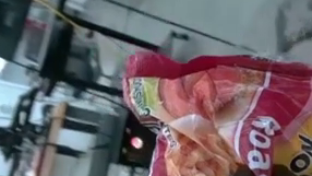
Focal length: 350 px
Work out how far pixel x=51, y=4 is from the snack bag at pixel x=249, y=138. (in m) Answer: Straight line: 2.524 meters.
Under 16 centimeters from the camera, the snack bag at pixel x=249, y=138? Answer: yes
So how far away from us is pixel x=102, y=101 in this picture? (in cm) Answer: The depth is 262.6 centimeters.
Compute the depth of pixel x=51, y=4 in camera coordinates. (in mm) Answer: About 2467 millimeters from the camera.
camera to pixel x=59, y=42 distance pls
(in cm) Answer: Maybe 256.6 centimeters.
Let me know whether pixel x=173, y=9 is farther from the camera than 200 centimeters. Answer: yes
